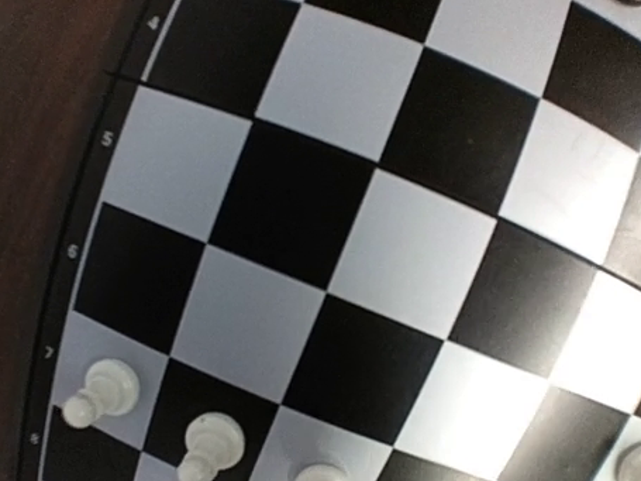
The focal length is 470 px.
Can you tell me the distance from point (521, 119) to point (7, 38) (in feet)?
0.541

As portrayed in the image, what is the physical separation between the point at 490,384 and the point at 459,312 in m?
0.021

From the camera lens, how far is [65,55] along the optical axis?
0.429 feet

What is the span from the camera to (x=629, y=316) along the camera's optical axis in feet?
0.353

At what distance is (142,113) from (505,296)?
102 mm

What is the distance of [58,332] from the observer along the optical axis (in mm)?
119

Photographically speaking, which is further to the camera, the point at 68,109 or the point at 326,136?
the point at 68,109

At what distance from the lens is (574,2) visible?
0.104 meters

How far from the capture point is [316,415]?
115 mm

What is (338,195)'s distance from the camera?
11.1 centimetres

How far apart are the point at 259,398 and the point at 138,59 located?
0.308 feet

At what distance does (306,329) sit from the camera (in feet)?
0.373

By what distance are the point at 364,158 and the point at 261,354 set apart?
0.054 meters

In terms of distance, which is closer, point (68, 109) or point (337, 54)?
point (337, 54)

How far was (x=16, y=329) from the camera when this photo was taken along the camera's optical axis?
0.138m

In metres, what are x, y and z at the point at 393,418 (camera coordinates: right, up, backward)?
(0.019, -0.045, -0.113)

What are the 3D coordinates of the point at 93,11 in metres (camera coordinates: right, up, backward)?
(-0.072, 0.075, -0.129)

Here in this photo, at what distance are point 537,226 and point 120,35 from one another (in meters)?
0.119

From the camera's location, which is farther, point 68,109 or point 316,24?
point 68,109

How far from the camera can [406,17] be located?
0.353 ft

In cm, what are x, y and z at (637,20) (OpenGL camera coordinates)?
(8.7, 6.3, -10.2)
